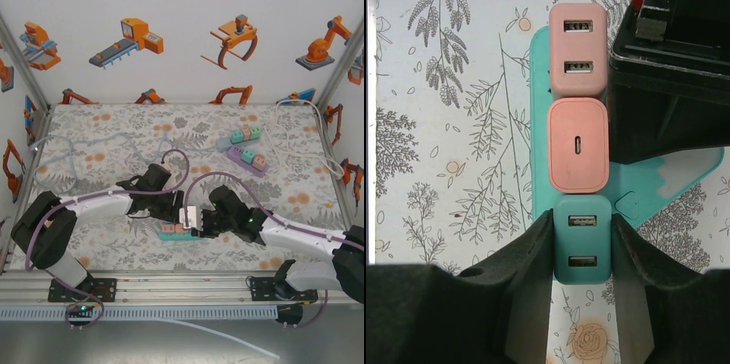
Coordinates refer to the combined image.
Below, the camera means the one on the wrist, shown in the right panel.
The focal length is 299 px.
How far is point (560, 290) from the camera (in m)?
0.21
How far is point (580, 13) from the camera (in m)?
0.13
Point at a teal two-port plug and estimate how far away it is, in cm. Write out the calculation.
Position in the image: (582, 261)
Endpoints: (582, 195), (582, 284)
Size in the image = 284 - 195 = 89 px
Actual size ≈ 3.9 cm
Depth = focal length * actual size / size in the image = 299 * 3.9 / 89 = 13.1 cm
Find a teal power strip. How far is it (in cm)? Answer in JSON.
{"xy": [541, 113], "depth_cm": 17.1}
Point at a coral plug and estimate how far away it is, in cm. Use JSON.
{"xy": [578, 144], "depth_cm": 13.3}
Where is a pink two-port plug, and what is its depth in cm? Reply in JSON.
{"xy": [578, 47], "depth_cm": 12.9}
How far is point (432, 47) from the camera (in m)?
0.19
